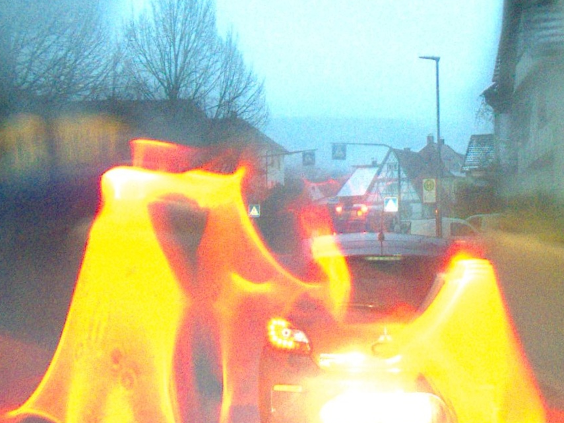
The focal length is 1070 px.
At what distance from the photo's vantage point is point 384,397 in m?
6.27

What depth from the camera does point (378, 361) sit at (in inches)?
248

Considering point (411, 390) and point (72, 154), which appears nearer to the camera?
point (411, 390)

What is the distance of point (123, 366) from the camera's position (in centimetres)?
1394

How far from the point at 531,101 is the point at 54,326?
16.5 m

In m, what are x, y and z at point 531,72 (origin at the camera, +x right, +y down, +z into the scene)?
(6.23, -3.33, 26.31)

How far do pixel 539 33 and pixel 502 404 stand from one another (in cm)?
1816

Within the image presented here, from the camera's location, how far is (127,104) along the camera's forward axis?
32024mm

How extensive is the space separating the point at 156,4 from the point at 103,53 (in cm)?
1823

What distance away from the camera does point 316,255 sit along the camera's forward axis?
6577 millimetres

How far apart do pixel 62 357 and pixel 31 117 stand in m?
14.0

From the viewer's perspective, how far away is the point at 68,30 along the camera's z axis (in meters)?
26.1

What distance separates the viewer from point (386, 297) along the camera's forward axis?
6391 mm

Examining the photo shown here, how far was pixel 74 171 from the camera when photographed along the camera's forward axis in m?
28.4

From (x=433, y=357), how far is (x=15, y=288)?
997 cm

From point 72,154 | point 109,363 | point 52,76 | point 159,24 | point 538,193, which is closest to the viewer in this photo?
point 109,363

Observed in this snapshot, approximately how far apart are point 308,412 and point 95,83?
23914 mm

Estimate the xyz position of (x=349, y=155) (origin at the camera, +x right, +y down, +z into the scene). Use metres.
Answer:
(3.88, -3.08, 61.08)

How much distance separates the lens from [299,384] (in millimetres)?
6346

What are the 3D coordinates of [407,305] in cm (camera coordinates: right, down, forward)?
(76, 55, 640)

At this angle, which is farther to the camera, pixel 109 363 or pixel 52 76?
pixel 52 76

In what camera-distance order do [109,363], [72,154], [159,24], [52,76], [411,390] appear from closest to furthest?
[411,390], [109,363], [52,76], [72,154], [159,24]

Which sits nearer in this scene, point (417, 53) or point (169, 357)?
point (417, 53)
